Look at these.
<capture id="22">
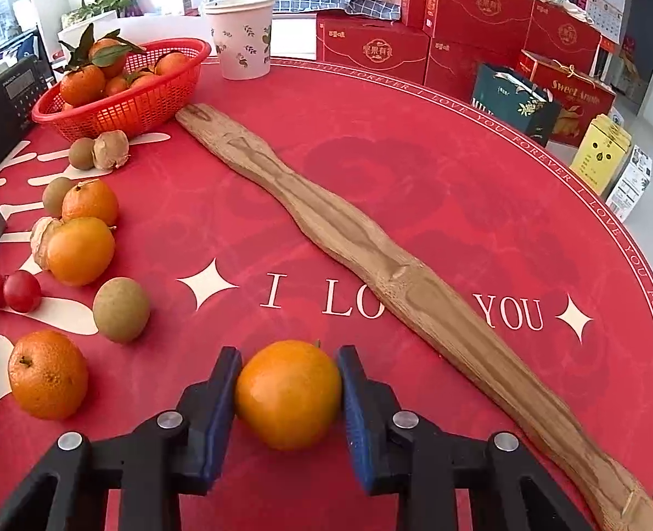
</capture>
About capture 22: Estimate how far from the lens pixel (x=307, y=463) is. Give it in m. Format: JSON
{"answer_m": 0.106}
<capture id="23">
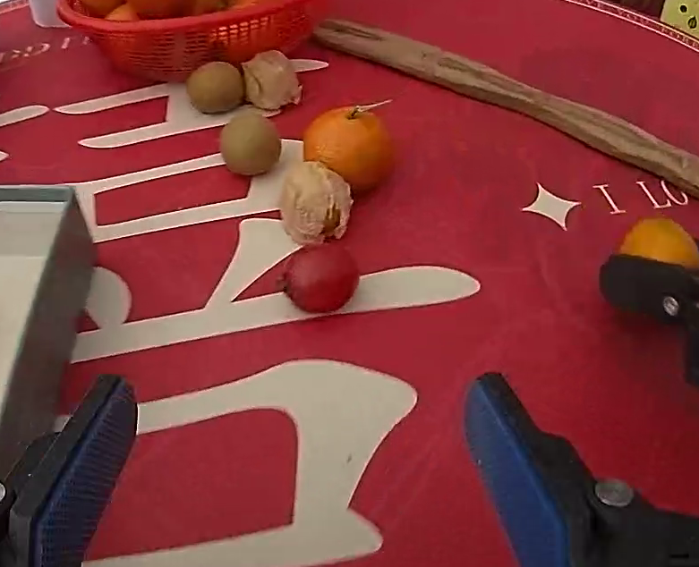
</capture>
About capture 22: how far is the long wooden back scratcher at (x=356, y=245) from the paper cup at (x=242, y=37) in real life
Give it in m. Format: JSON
{"answer_m": 0.245}
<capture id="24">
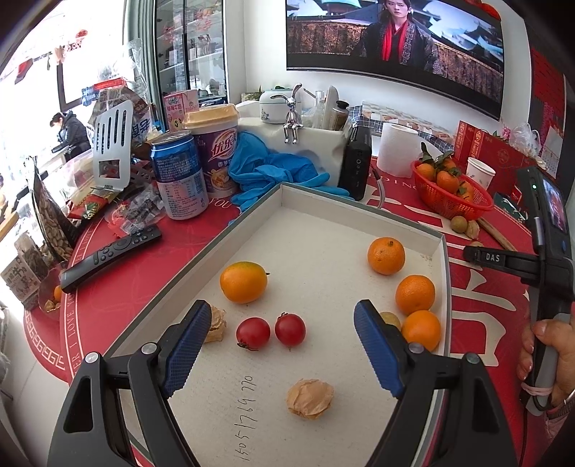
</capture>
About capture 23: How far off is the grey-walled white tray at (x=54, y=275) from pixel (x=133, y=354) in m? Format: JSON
{"answer_m": 0.038}
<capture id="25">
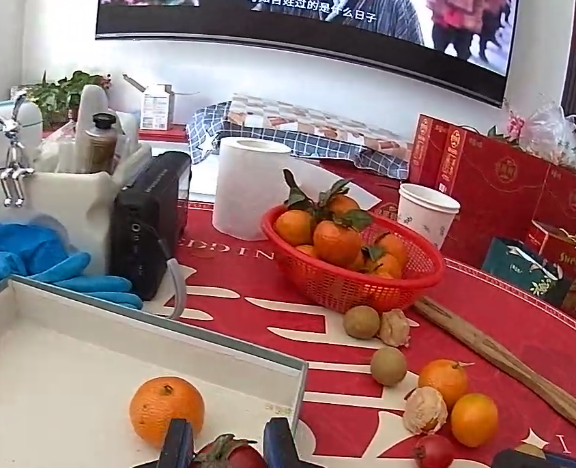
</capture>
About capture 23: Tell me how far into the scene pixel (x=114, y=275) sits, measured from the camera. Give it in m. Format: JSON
{"answer_m": 0.191}
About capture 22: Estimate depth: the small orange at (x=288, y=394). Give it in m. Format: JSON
{"answer_m": 0.091}
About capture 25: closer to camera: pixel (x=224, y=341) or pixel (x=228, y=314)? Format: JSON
{"answer": "pixel (x=224, y=341)"}
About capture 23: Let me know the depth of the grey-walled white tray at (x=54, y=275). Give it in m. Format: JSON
{"answer_m": 0.153}
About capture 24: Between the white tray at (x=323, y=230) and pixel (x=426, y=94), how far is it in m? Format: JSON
{"answer_m": 1.840}
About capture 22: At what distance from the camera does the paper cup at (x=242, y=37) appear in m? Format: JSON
{"answer_m": 0.259}
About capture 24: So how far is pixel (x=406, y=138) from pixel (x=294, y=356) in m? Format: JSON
{"answer_m": 0.409}
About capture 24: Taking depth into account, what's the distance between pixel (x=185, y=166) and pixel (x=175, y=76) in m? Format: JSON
{"answer_m": 2.334}
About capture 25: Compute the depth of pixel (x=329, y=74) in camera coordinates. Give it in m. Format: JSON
{"answer_m": 1.800}
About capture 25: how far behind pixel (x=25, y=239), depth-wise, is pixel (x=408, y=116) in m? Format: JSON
{"answer_m": 1.608}
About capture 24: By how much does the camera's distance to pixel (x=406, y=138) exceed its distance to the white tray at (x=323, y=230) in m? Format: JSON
{"answer_m": 0.083}
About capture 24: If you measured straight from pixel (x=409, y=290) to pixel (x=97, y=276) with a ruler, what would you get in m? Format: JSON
{"answer_m": 0.333}
